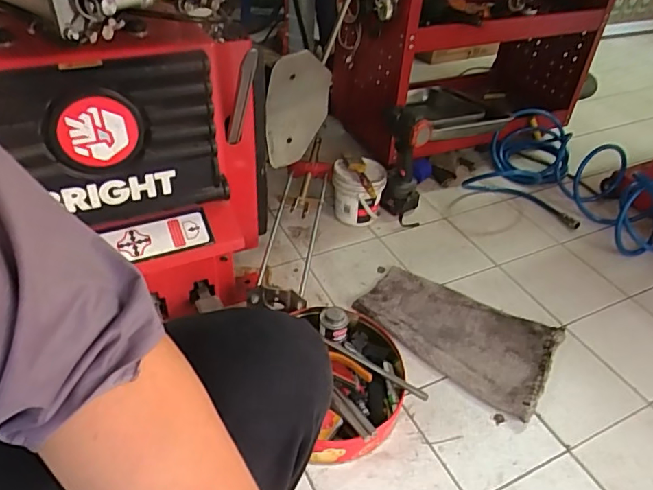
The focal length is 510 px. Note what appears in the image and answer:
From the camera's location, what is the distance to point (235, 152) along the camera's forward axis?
123.0 centimetres

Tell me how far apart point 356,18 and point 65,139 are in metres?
0.872

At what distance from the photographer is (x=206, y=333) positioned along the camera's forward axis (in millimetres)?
352

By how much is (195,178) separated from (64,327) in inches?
22.14

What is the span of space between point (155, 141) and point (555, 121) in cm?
128.2

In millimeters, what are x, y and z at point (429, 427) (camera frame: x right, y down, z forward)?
(170, 302, 838)

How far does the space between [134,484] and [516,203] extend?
128.6 cm

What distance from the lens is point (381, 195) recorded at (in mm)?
1244

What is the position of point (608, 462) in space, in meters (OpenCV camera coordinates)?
(0.448, 0.345, 0.804)

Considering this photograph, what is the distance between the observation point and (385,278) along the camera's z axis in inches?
42.80

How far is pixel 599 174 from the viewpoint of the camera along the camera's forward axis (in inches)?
58.97

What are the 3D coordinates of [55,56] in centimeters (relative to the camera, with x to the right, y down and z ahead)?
(-32.9, -22.9, 61.6)

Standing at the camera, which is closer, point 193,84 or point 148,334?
point 148,334

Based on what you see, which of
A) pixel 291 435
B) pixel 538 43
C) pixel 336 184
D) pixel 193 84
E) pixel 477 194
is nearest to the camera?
pixel 291 435

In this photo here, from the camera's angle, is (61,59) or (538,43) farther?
(538,43)

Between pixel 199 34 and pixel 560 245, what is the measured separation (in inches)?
37.99

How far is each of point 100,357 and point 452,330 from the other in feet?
2.696

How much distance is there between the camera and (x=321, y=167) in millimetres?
1191

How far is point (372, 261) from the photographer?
45.02 inches

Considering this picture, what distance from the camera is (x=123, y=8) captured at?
0.555 m

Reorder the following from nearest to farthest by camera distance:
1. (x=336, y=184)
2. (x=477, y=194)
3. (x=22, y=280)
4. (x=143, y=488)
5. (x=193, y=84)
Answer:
(x=22, y=280)
(x=143, y=488)
(x=193, y=84)
(x=336, y=184)
(x=477, y=194)

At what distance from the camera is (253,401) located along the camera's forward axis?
323 millimetres
